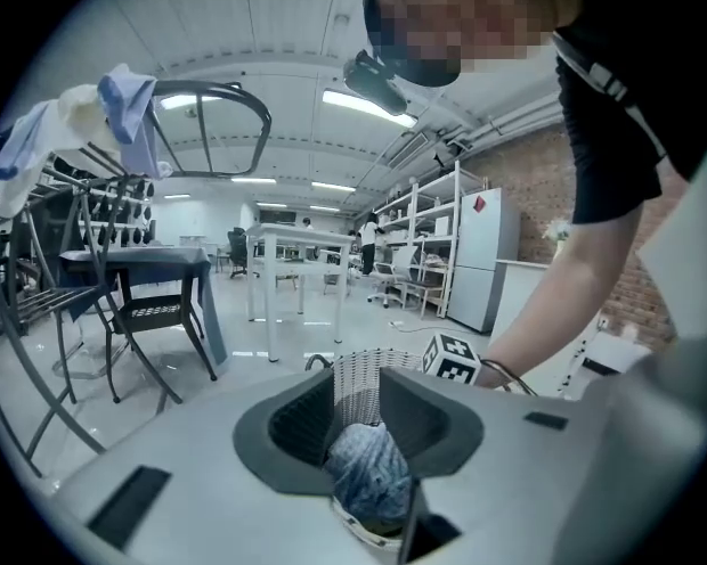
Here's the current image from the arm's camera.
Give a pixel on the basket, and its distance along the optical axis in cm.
column 356, row 368, 47 centimetres

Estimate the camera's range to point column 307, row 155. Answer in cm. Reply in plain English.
Roughly 360 centimetres from the viewpoint.

